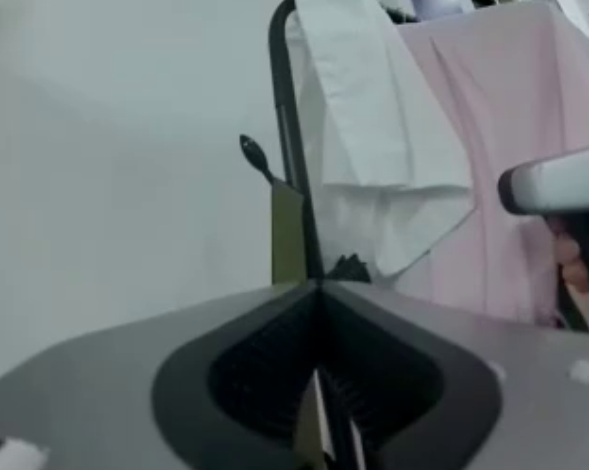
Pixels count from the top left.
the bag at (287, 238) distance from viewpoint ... 26.5 cm
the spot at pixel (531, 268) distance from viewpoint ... 20.3 cm
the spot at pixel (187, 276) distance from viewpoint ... 45.5 cm
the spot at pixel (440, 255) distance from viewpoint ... 28.8 cm
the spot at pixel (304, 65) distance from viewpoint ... 27.0 cm
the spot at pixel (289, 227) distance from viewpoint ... 26.4 cm
